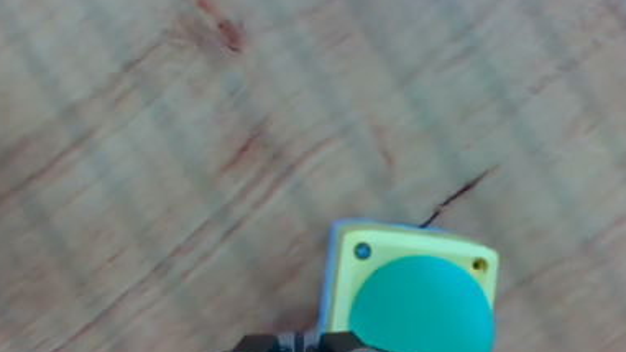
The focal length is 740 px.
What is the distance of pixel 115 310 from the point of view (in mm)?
388

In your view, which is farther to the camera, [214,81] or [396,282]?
[214,81]

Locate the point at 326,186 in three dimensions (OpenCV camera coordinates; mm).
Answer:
(7, 6, 394)

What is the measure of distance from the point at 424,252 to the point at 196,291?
0.13 metres

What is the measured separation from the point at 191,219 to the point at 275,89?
0.08 meters

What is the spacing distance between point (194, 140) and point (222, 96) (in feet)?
0.09

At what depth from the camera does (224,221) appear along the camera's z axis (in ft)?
1.28

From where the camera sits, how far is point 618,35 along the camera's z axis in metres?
0.40

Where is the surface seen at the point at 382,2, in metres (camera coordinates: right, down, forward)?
(0.037, -0.092, 0.393)

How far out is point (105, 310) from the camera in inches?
15.25

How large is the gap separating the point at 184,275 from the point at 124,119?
0.09 m

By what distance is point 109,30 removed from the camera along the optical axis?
382 millimetres

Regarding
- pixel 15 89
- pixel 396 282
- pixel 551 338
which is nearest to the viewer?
pixel 396 282

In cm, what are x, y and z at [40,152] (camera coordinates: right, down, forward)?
(-14.1, -1.2, 38.1)

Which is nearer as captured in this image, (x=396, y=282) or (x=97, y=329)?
(x=396, y=282)

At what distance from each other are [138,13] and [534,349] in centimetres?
27.6

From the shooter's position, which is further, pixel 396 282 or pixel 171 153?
pixel 171 153

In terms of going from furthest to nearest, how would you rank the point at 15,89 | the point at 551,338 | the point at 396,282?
the point at 551,338, the point at 15,89, the point at 396,282

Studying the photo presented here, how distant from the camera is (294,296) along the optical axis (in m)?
0.40

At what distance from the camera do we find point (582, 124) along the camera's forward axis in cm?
40.4

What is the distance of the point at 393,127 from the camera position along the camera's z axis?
1.299 ft

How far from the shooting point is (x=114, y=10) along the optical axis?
1.252ft

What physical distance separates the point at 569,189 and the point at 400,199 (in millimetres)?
93
